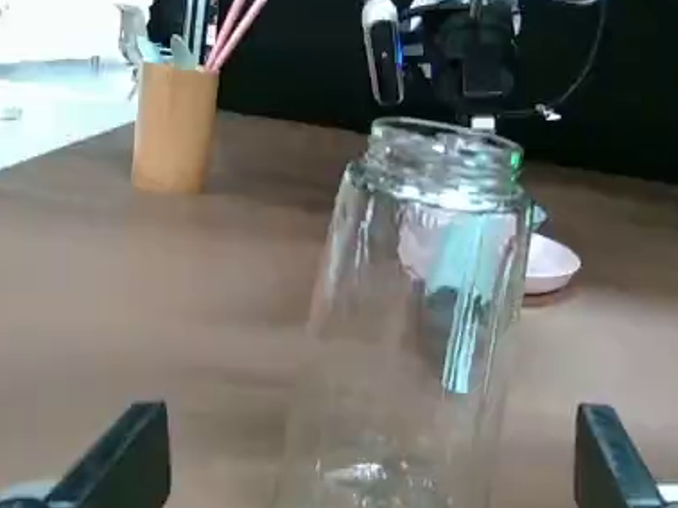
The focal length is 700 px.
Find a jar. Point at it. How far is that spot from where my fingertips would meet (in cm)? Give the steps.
Where the fingertips would meet: pixel (377, 413), depth: about 15.6 cm
Jar: pixel (411, 447), depth: about 25.5 cm
Forward = object depth - fingertip depth = 25.5 - 15.6 = 9.9 cm
Right of the fingertips: about 0.7 cm
Down from the fingertips: about 4.5 cm
Distance = sqrt(forward^2 + right^2 + down^2) = sqrt(9.9^2 + 0.7^2 + 4.5^2) = 10.9 cm
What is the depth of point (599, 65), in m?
1.38
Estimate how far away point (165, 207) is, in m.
0.68
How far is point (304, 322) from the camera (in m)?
0.47
